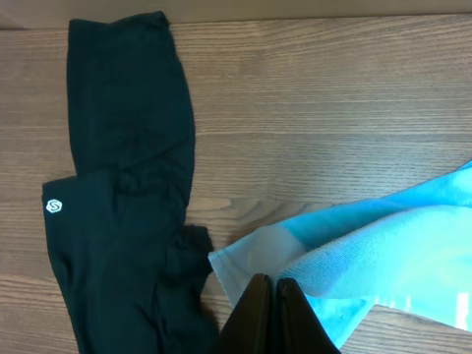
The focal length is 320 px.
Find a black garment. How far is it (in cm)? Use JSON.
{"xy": [132, 269], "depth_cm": 39.2}
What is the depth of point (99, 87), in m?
0.45
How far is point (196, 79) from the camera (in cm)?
45.3
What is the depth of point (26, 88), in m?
0.49
